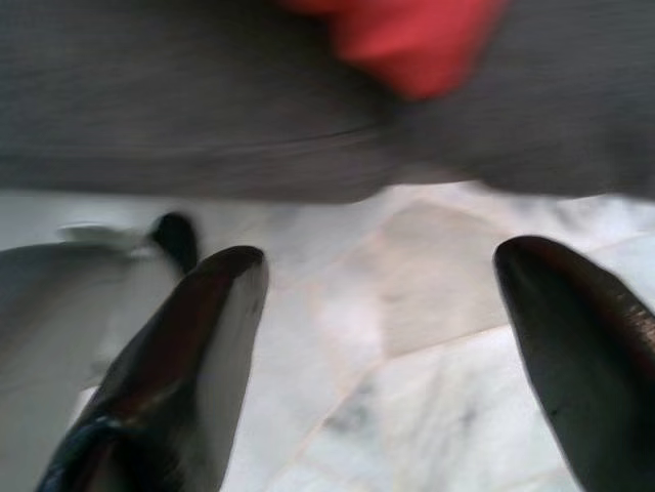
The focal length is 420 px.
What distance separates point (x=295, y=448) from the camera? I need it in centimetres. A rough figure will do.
about 65 cm
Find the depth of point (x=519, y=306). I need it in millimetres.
about 87 mm
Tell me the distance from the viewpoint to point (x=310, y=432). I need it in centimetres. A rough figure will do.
about 65 cm
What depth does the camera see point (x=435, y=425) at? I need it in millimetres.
about 688 mm
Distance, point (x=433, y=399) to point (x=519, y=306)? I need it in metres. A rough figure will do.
about 0.66 m
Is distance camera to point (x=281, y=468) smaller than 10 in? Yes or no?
no
